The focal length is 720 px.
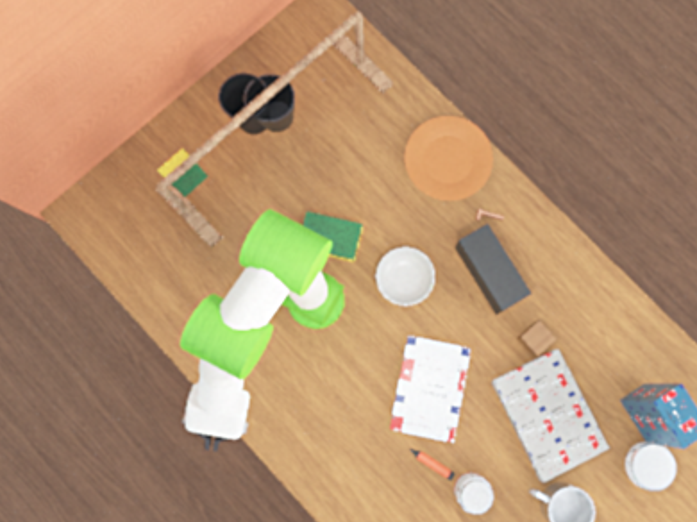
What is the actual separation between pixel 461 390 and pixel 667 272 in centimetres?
116.5

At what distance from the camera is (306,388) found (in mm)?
1379

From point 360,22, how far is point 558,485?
2.994 feet

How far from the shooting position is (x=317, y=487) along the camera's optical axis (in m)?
1.348

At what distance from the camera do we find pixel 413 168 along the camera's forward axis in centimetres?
143.0

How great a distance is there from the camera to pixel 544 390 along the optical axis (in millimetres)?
1326

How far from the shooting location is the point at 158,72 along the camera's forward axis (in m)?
1.371

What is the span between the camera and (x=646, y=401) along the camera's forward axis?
120.7cm

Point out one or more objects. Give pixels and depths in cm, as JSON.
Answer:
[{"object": "bowl", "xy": [404, 276], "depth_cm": 140.3}, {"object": "book", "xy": [429, 388], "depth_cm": 135.3}, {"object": "block", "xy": [537, 338], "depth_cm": 132.7}, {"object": "sponge", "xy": [338, 233], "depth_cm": 140.0}]

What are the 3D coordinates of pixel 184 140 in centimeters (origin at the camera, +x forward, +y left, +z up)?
(147.4, 32.5, 24.1)

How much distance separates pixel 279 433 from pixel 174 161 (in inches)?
20.83

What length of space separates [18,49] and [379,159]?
2.166ft

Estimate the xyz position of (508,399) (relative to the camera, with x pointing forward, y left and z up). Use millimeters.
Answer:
(1326, -296, -256)

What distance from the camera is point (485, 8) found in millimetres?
2366

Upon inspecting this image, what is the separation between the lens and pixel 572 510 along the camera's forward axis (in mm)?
1314
